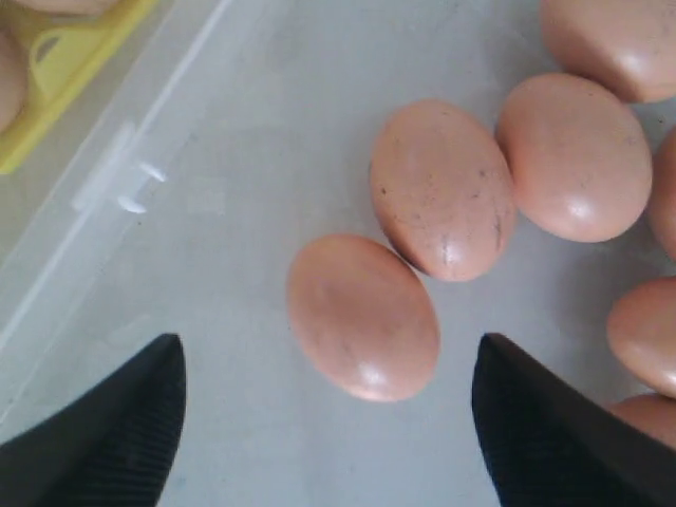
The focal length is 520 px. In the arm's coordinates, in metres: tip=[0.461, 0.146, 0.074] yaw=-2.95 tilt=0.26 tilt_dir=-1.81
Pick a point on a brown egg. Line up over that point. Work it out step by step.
Brown egg: at (362, 316)
Spot straight below the gripper: (321, 331)
Error right in the picture ~ 0.011 m
Error up in the picture ~ 0.005 m
Picture right, in the arm's axes = (cos(yaw), sin(yaw)) = (cos(-2.95), sin(-2.95)) = (-0.982, -0.190)
Picture up, in the arm's axes = (-sin(yaw), cos(yaw)) = (0.190, -0.982)
Move = error right * picture right + error up * picture up = 0.011 * (-0.982, -0.190) + 0.005 * (0.190, -0.982) = (-0.010, -0.007) m
Goal = tip + move = (0.461, 0.146) + (-0.010, -0.007) = (0.451, 0.139) m
Length of the move = sqrt((-0.010)**2 + (-0.007)**2) = 0.012 m
Already lined up (within 0.02 m)? 0.012 < 0.02, so yes
